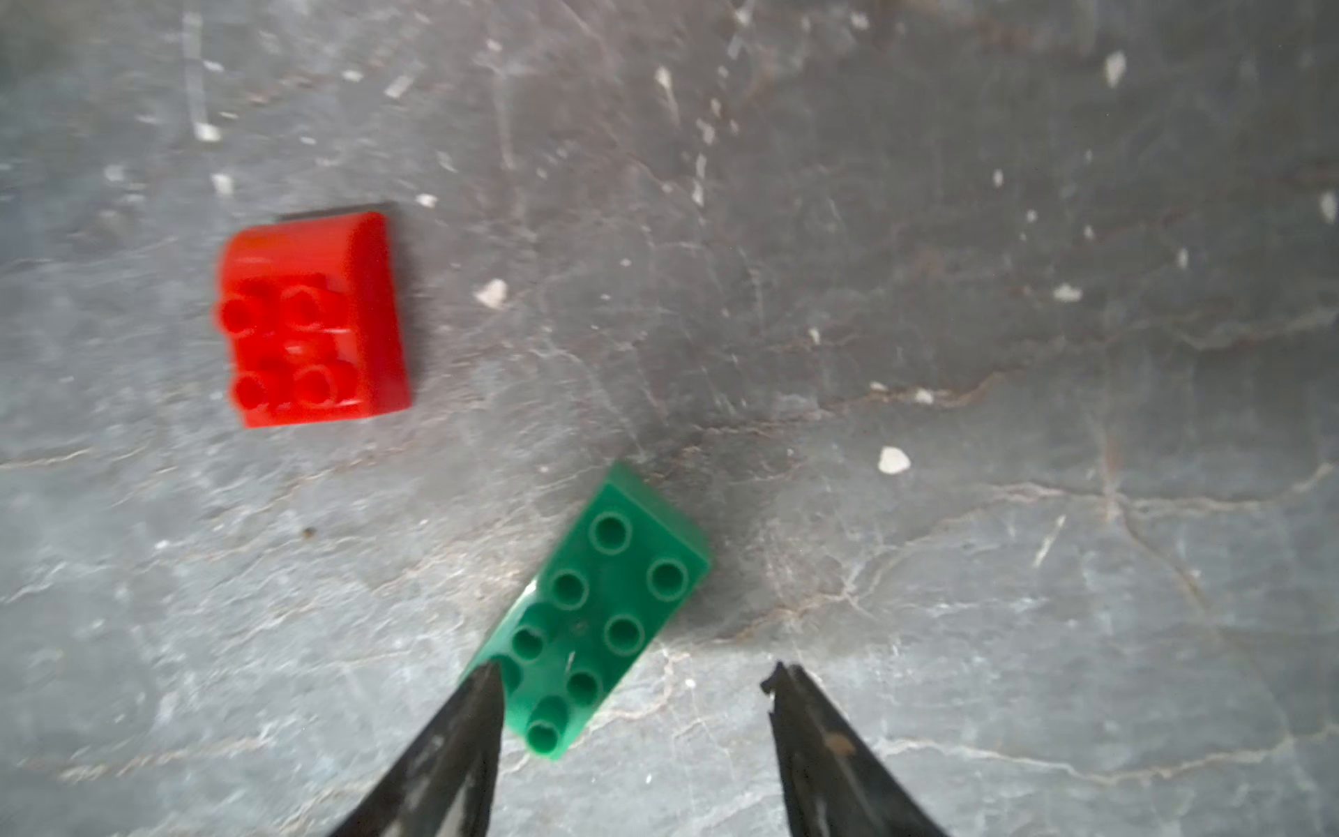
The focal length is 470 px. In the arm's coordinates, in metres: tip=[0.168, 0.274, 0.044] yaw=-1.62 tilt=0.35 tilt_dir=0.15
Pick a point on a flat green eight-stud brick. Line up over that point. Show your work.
Flat green eight-stud brick: pixel (594, 615)
Going straight down, the gripper lands at: (651, 659)
Offset right in the picture ~ -0.012 m
Offset up in the picture ~ 0.008 m
Picture right, in the arm's axes = (cos(yaw), sin(yaw)) = (cos(-1.62), sin(-1.62)) = (-0.049, -0.999)
Picture up, in the arm's axes = (-sin(yaw), cos(yaw)) = (0.999, -0.049)
Move = offset right * picture right + offset up * picture up = -0.012 * (-0.049, -0.999) + 0.008 * (0.999, -0.049) = (0.009, 0.012) m
Goal = tip + move = (0.168, 0.274) + (0.009, 0.012) = (0.177, 0.286) m
Length of the move = sqrt(0.009**2 + 0.012**2) = 0.015 m
Lined up already (within 0.02 m)? 0.015 < 0.02, so yes
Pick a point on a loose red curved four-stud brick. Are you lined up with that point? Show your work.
Loose red curved four-stud brick: pixel (312, 319)
Going straight down, the gripper lands at: (651, 659)
Offset right in the picture ~ -0.078 m
Offset up in the picture ~ 0.069 m
Picture right, in the arm's axes = (cos(yaw), sin(yaw)) = (cos(-1.62), sin(-1.62)) = (-0.049, -0.999)
Picture up, in the arm's axes = (-sin(yaw), cos(yaw)) = (0.999, -0.049)
Move = offset right * picture right + offset up * picture up = -0.078 * (-0.049, -0.999) + 0.069 * (0.999, -0.049) = (0.073, 0.075) m
Goal = tip + move = (0.168, 0.274) + (0.073, 0.075) = (0.241, 0.349) m
Length of the move = sqrt(0.073**2 + 0.075**2) = 0.105 m
Lined up (within 0.02 m)? 0.105 >= 0.02, so no
